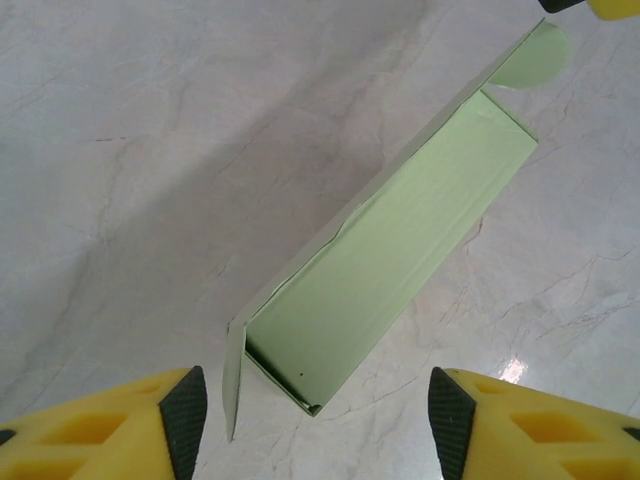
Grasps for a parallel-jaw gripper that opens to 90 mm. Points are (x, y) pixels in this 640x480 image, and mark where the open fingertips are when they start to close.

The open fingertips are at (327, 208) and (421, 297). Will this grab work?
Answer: Yes

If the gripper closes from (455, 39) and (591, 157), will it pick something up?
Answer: No

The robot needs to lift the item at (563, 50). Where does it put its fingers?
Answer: [[353, 177], [457, 269]]

